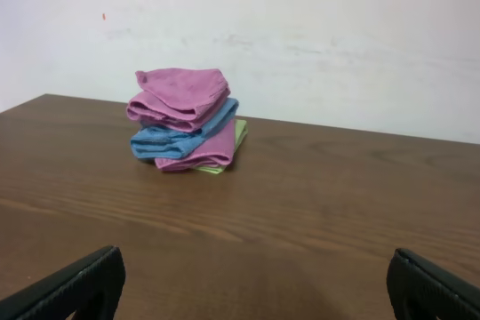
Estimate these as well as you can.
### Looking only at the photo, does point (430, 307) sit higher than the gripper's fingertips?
No.

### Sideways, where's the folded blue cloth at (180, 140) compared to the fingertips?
Left: 10.0 centimetres.

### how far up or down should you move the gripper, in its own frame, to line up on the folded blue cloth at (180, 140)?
Down: 7.7 centimetres.

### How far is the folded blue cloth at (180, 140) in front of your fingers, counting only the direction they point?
29.6 centimetres.

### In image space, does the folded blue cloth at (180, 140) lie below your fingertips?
No.

